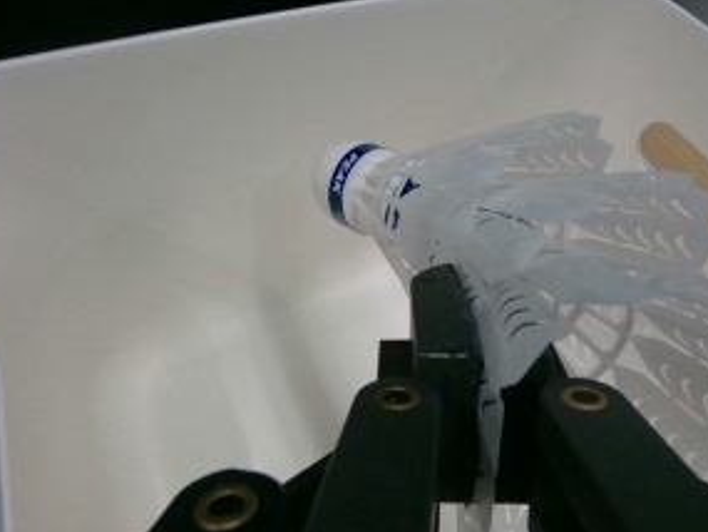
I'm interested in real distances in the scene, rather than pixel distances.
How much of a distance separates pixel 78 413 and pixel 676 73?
26.3 centimetres

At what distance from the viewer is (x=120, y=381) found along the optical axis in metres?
0.244

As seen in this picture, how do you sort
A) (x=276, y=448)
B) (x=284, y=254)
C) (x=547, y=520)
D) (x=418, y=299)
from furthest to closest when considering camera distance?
(x=284, y=254) > (x=276, y=448) > (x=418, y=299) > (x=547, y=520)

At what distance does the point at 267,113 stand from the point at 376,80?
0.142 ft

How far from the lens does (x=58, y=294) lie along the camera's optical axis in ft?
0.670

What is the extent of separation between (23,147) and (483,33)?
162mm

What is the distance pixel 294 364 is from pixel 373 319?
45mm

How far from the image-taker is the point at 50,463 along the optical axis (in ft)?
0.590

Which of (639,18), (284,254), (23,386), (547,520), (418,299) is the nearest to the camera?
(547,520)

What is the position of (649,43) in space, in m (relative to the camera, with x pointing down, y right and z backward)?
(-0.088, 0.117, -0.203)

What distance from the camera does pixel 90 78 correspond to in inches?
6.64

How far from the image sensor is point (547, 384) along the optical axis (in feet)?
0.235

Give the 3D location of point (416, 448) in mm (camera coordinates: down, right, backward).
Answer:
(21, 7, -60)

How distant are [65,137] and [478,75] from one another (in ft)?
0.503

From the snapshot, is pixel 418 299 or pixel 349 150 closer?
pixel 418 299

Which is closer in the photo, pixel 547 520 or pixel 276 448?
pixel 547 520

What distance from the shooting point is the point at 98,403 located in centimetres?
23.2

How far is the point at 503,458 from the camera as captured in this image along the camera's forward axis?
0.074 meters

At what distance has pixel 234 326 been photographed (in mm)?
267

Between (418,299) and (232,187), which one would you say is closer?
(418,299)

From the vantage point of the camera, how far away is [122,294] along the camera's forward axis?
0.231 meters

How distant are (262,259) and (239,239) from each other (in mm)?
18

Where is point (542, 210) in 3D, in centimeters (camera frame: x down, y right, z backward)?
(-1.2, 3.9, -10.8)
